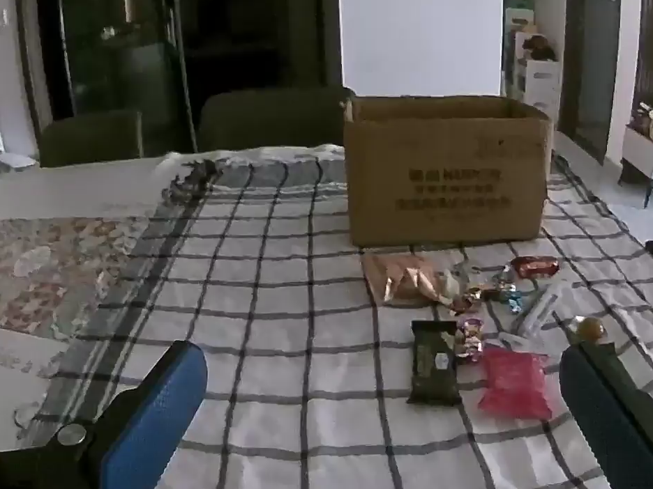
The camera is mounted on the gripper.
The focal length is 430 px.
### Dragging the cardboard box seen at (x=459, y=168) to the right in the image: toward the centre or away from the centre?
away from the centre

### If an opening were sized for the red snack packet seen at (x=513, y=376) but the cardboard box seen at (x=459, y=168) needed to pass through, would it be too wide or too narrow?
too narrow

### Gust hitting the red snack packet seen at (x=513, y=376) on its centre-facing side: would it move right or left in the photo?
right

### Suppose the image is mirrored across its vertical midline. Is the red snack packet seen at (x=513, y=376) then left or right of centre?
left

